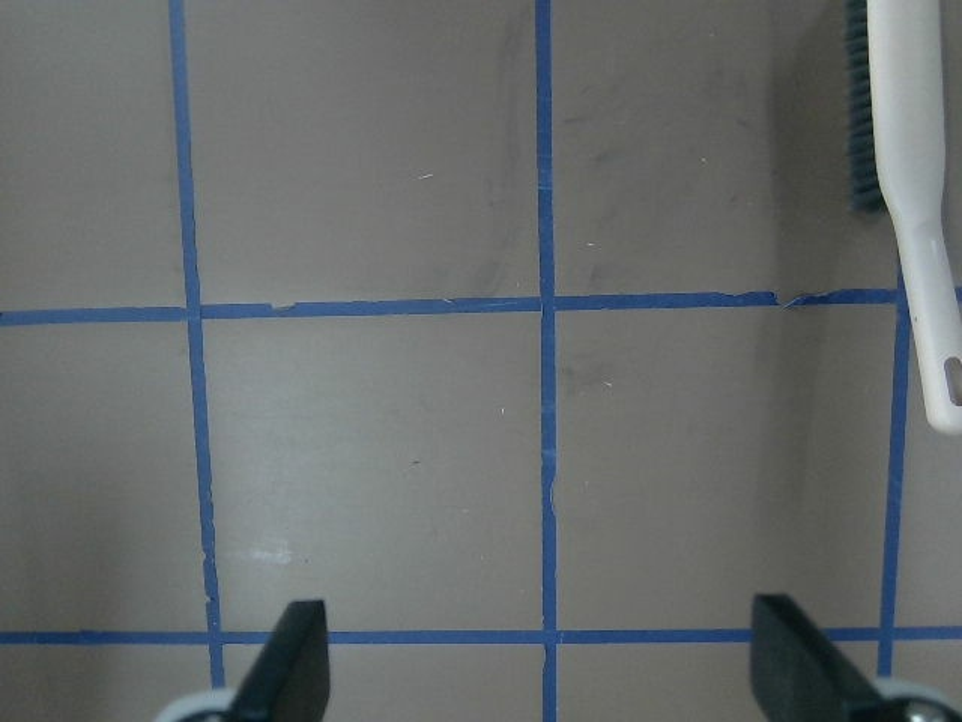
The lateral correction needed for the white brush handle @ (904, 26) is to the right.
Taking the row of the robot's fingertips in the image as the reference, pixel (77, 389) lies above it.
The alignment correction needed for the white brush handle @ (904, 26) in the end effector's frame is 222 millimeters right and 222 millimeters up.
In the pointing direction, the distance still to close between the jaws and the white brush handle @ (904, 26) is 257 millimeters.
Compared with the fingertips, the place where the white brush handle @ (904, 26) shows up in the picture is higher.
